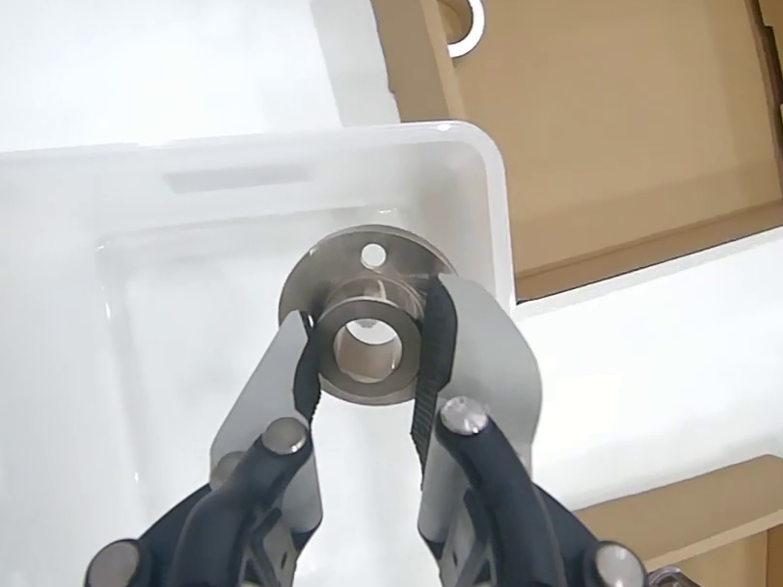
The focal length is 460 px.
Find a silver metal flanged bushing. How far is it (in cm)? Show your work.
Location: (361, 284)
Opposite edges: (331, 394), (384, 226)
Apparent size = √((384 − 331)² + (394 − 226)²) = 176 px
True size ≈ 4.9 cm
Depth = focal length × true size / apparent size = 460 × 4.9 / 176 = 12.8 cm
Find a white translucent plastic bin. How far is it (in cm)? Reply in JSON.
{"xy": [125, 278], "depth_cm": 24.7}
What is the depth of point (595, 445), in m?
0.316
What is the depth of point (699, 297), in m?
0.329
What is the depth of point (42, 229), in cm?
20.2
